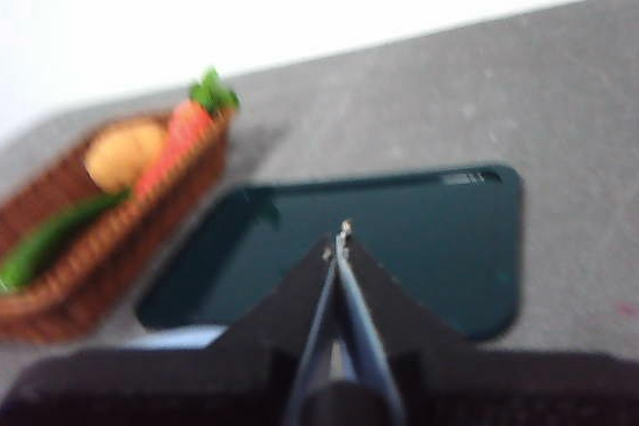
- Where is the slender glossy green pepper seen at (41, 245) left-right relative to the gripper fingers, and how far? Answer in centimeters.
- left: 25.0 centimeters
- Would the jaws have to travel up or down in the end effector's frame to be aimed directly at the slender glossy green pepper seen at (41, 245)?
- down
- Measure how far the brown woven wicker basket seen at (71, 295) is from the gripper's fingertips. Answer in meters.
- 0.294 meters
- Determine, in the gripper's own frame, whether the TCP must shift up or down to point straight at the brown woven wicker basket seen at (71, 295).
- down
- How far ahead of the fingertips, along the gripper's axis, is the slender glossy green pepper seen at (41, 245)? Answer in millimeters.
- 279 millimeters
